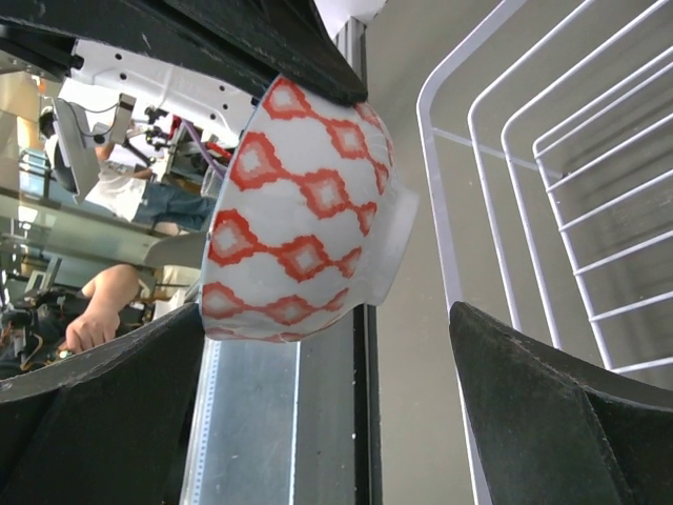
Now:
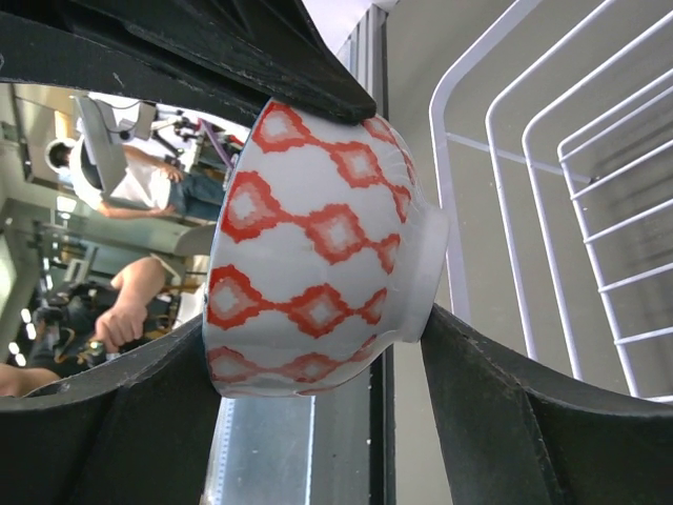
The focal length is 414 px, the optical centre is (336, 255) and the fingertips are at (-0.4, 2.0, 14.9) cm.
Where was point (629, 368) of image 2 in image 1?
[602, 342]
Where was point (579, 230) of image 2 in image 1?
[555, 220]
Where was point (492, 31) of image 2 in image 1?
[476, 31]
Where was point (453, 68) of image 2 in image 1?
[440, 67]
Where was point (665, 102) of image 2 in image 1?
[625, 104]
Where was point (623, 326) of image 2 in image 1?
[596, 305]
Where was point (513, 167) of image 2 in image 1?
[494, 162]
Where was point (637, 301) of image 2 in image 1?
[608, 284]
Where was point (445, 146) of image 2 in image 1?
[432, 140]
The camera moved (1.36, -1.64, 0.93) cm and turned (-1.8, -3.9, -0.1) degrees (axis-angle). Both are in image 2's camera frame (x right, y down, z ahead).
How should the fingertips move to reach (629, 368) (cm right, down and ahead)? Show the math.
Match in image 1: (602, 342)
Lens distortion: small
With the camera's turn undone = (602, 342) rotated by (1.8, 3.9, 0.1) degrees = (642, 333)
Parallax in y = 333 − 368 = -35 px
Pixels from centre = 333 − 255 = 78 px
Depth = (focal length × move down − pixels from centre × move ahead) ÷ parallax = (414 × (-1.64) − 78 × 0.93) ÷ (-35) = (-678.96 − 72.54) ÷ (-35) = -751.5 ÷ (-35) = 21.5 cm
Right of the camera ≈ 15.5 cm
Down from the camera ≈ 6.0 cm
From the fingertips = (right, down, depth) − fingertips = (15.5, 6.0, 21.5) − (-0.4, 2.0, 14.9) = (15.9, 4.0, 6.6) cm
Would closing now pinch that exact spot? no
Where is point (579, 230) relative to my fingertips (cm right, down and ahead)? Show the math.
Match in image 1: (555, 220)
Lens distortion: small
With the camera's turn undone = (555, 220) rotated by (1.8, 3.9, 0.1) degrees = (593, 206)
Parallax in y = 206 − 230 = -24 px
Pixels from centre = 206 − 255 = -49 px
Depth = (focal length × move down − pixels from centre × move ahead) ÷ parallax = (414 × (-1.64) − (-49) × 0.93) ÷ (-24) = (-678.96 − (-45.57)) ÷ (-24) = -633.39 ÷ (-24) = 26.4 cm
Right of the camera ≈ 15.7 cm
Down from the camera ≈ -1.6 cm
From the fingertips = (right, down, depth) − fingertips = (15.7, -1.6, 26.4) − (-0.4, 2.0, 14.9) = (16.1, -3.6, 11.5) cm
Would closing now pinch that exact spot? no
